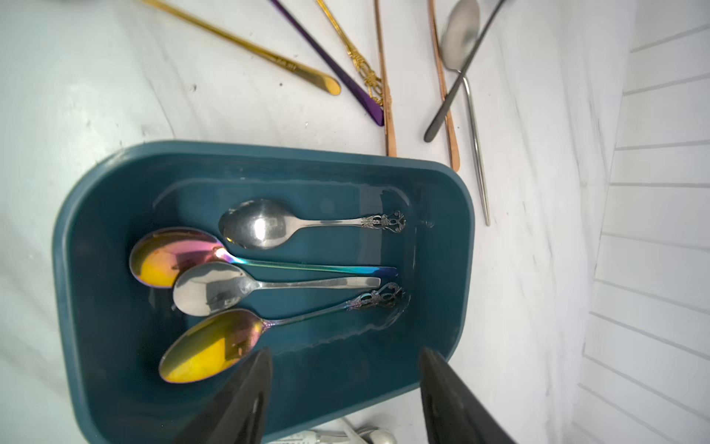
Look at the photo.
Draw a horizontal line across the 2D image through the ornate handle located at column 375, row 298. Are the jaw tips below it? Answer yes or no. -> Yes.
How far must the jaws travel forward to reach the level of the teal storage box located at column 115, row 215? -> 2.2in.
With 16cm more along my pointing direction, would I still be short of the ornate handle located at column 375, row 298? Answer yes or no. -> No.
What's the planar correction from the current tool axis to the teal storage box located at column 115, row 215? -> Left by 4.8in / up by 1.3in.
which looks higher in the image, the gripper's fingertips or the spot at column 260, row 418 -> The gripper's fingertips.
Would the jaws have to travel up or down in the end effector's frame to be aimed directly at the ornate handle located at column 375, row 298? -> Down.
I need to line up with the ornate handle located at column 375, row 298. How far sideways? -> Right by 1.1in.
